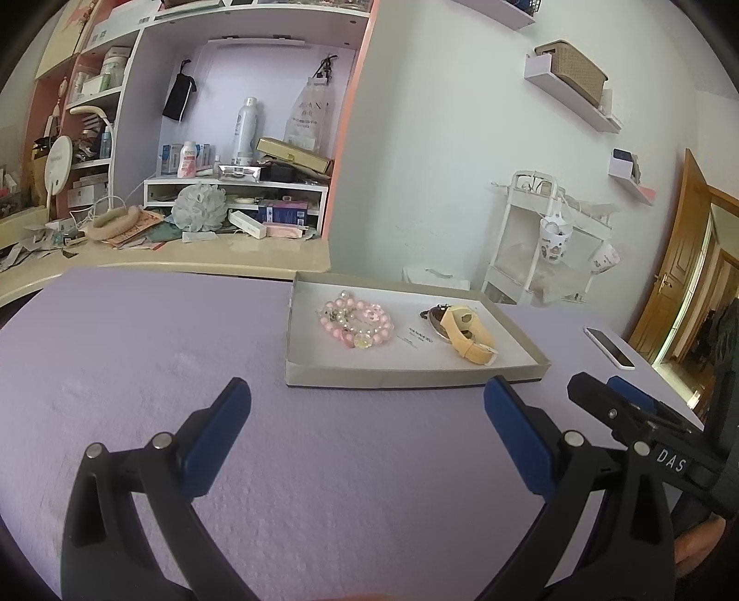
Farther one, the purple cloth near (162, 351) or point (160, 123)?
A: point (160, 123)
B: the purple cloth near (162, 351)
A
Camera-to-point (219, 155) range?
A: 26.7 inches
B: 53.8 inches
A
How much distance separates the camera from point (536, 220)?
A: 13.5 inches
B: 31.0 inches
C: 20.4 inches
B
